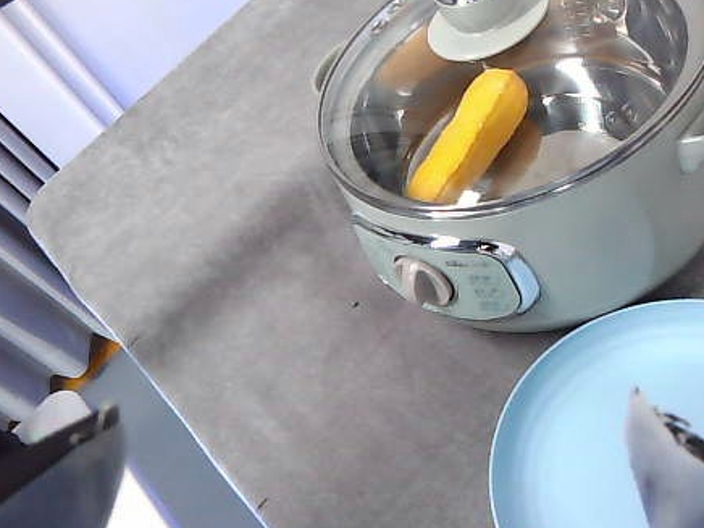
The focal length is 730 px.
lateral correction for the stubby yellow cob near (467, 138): right
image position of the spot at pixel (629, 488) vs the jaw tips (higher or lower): lower
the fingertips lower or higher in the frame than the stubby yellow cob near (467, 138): lower
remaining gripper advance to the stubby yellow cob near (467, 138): 14.5 inches
